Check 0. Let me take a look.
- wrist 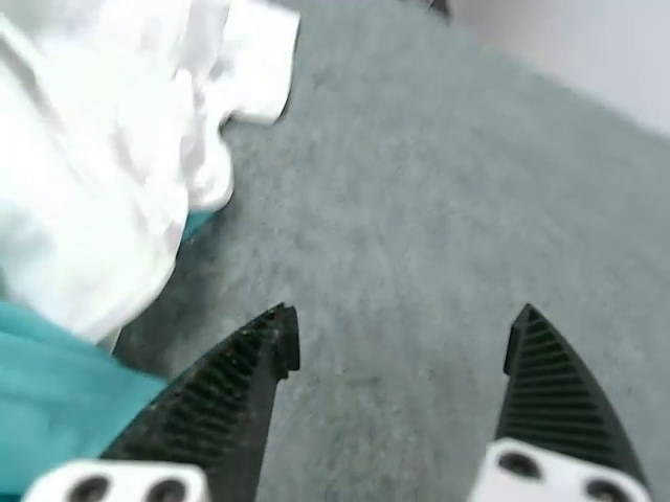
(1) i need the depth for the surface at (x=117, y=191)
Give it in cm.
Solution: Its depth is about 22.6 centimetres.
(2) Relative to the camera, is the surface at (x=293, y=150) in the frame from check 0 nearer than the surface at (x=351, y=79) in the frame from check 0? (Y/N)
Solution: Y.
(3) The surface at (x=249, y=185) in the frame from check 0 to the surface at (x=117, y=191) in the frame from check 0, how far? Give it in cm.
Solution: It's about 6.5 centimetres.
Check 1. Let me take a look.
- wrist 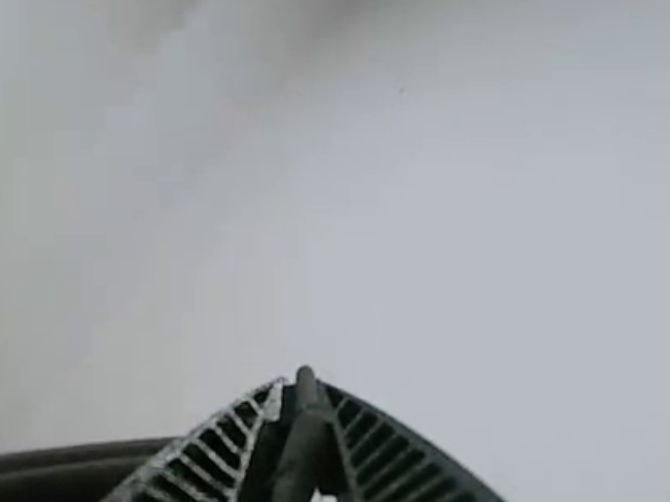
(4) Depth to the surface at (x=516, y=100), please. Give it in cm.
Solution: About 82.4 centimetres.
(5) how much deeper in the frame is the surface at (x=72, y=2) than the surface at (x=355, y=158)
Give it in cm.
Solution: About 32.2 centimetres further away.
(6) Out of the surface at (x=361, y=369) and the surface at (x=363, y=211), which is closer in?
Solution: The closer one is the surface at (x=361, y=369).
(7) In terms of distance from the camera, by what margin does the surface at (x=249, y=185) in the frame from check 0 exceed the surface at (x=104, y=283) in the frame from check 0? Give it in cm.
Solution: About 5.7 centimetres further away.
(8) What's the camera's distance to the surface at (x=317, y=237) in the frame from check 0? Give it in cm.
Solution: It's roughly 25.9 centimetres from the lens.
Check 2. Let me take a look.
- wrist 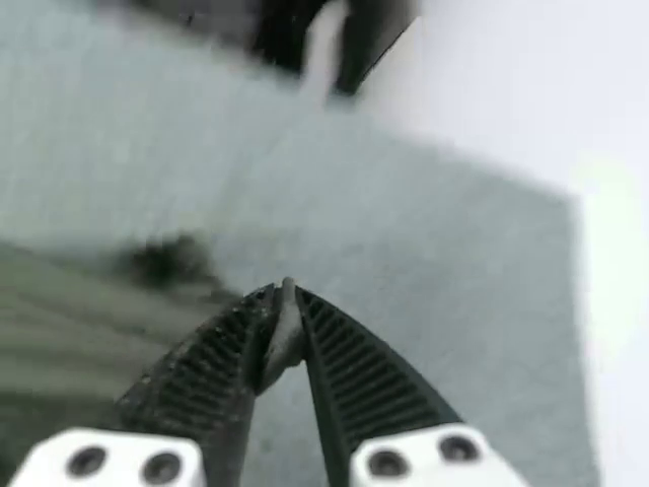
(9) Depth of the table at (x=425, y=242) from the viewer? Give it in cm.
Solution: Roughly 43.3 centimetres.
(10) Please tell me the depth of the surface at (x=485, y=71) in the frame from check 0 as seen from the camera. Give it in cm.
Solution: Depth: 39.7 centimetres.
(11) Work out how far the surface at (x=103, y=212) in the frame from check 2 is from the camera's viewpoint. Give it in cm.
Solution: It's about 33.4 centimetres away.
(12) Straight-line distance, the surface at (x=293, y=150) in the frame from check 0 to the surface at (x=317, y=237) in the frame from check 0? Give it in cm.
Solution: I get 5.7 centimetres.
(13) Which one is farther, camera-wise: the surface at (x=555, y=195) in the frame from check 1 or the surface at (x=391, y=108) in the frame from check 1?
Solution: It's the surface at (x=391, y=108) in the frame from check 1.
